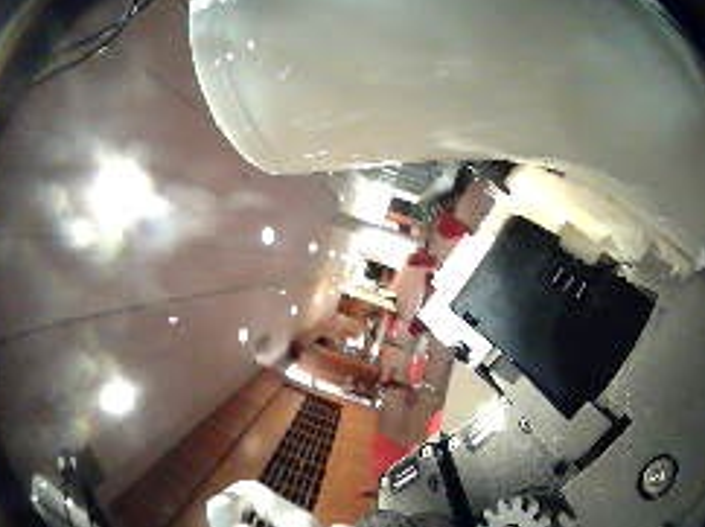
What distance is pixel (400, 260) from the camera at? Reply in plain English. The camera is 19.1 ft from pixel (400, 260).
whether pixel (377, 202) is farther from the viewer than pixel (432, 202)
Return a boolean. true
Camera distance of pixel (371, 237)? Reply in plain English. Depth: 19.3 ft.
How far from the camera would you say pixel (386, 219) is? Reply in plain English. The depth is 18.9 ft.
